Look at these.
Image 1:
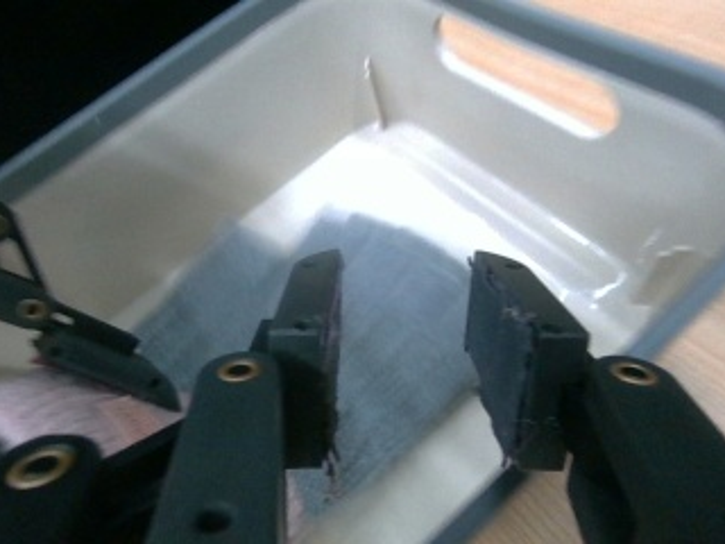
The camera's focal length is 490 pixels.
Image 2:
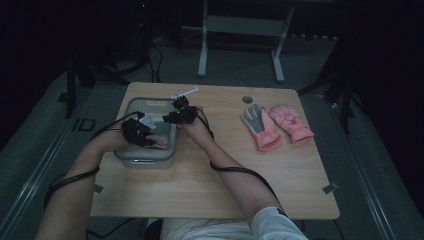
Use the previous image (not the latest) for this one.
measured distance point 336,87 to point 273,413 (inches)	8.5
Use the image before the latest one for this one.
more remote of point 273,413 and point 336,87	point 336,87
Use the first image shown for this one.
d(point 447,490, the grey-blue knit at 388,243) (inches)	4.2
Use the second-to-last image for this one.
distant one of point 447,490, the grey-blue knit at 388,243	grey-blue knit at 388,243
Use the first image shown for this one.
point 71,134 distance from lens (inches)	7.3
